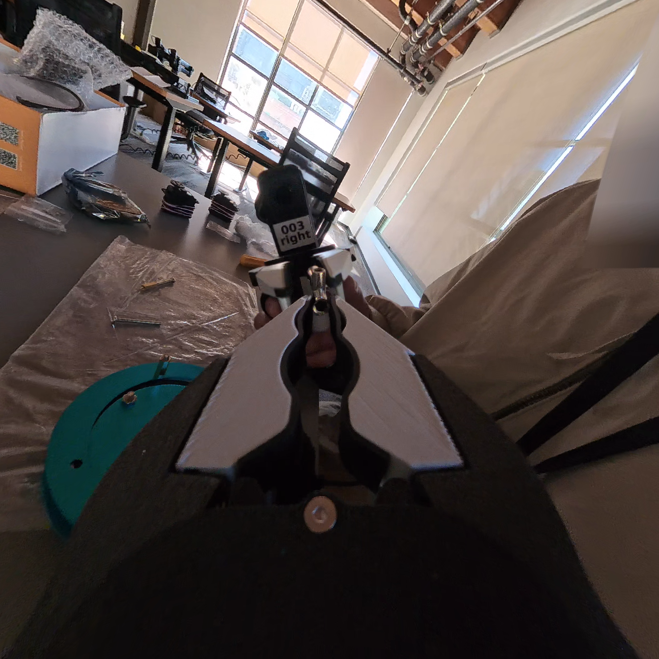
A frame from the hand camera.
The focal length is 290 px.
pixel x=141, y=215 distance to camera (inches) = 15
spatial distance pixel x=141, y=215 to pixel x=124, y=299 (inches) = 7
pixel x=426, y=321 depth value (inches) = 13
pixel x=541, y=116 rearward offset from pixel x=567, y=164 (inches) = 14
